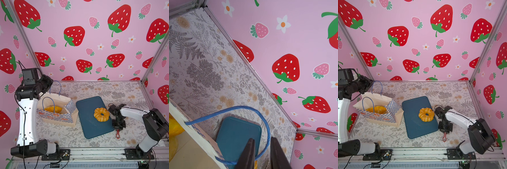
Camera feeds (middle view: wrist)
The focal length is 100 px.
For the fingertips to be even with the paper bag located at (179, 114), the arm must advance 4.5 cm.
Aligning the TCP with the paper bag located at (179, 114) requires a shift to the left.
